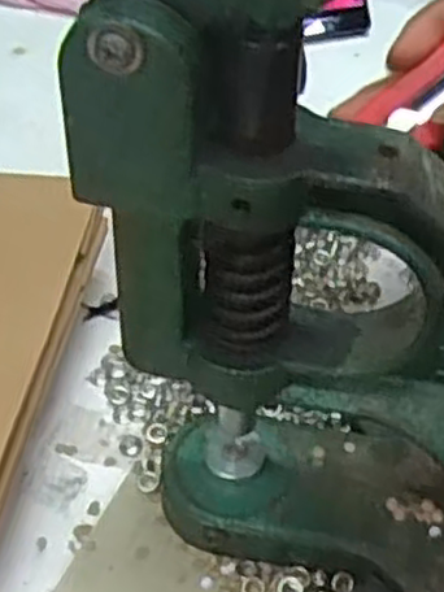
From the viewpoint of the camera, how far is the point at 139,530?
1.104 feet

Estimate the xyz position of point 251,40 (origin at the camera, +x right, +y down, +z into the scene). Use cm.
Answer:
(0.7, -5.7, 20.2)

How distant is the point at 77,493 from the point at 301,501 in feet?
0.284

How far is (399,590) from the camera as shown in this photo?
1.003 ft

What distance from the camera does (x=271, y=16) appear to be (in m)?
0.198

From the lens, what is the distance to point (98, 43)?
196 mm

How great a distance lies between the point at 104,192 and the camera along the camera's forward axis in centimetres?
22.9

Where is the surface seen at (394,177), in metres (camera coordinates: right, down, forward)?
(0.041, -0.028, 0.217)

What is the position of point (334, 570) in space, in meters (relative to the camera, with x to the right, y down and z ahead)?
(0.039, 0.096, 0.320)

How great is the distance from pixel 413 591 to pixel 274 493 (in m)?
0.057

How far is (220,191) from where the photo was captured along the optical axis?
219mm

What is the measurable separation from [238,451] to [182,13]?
0.170m

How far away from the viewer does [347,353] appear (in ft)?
0.880

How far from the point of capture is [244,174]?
215 mm

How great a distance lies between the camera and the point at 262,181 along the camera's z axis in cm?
21.6
